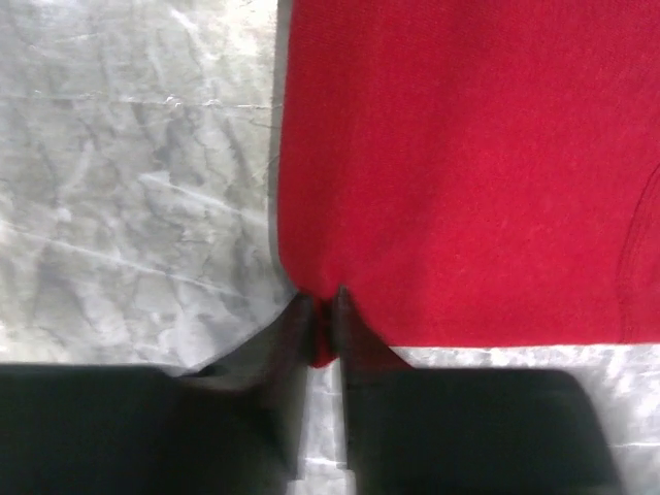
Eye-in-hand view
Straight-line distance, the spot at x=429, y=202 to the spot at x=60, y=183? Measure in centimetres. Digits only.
11.5
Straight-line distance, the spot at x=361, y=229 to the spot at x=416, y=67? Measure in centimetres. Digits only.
5.4
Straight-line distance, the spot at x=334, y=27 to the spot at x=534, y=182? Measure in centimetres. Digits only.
9.2
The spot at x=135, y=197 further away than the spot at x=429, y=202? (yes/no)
No
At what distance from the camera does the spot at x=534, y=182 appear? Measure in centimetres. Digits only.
15.1
